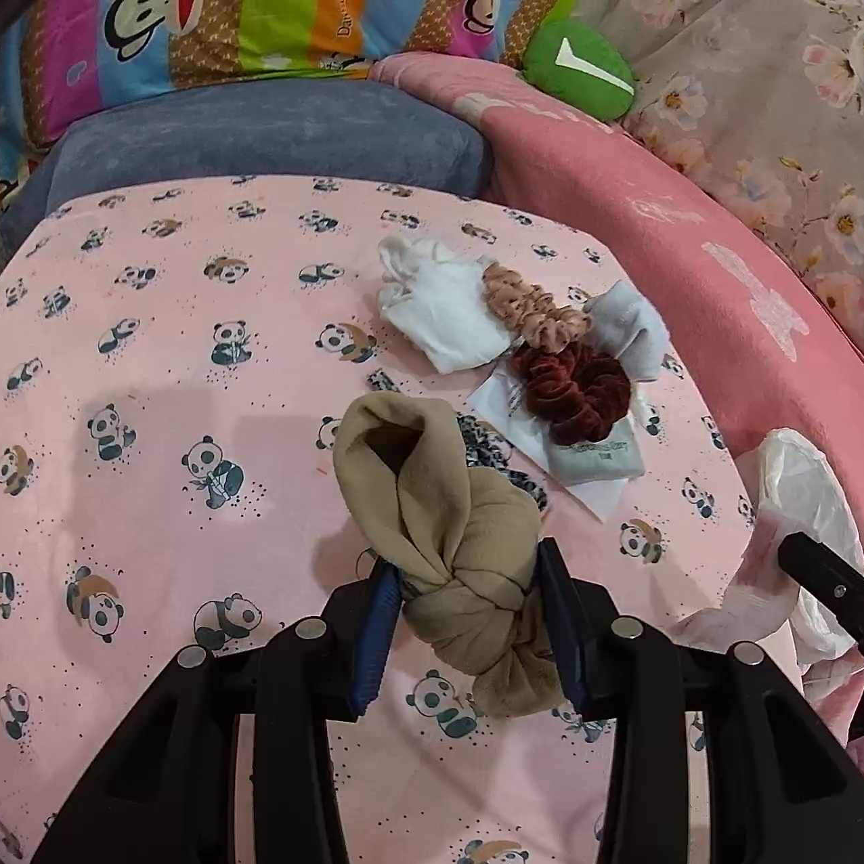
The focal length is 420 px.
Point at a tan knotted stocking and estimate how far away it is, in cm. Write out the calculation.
Pixel: (435, 514)
Edges: (402, 580), (539, 510)
Size in pixels = √((539 − 402)² + (580 − 510)²) = 154 px
Physical size ≈ 4.2 cm
Distance = focal length × physical size ÷ size in pixels = 420 × 4.2 ÷ 154 = 11.5 cm
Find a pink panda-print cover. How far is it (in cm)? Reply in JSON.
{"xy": [158, 405], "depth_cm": 17.3}
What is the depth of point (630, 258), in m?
0.498
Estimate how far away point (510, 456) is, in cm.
23.4
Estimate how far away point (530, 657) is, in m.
0.105
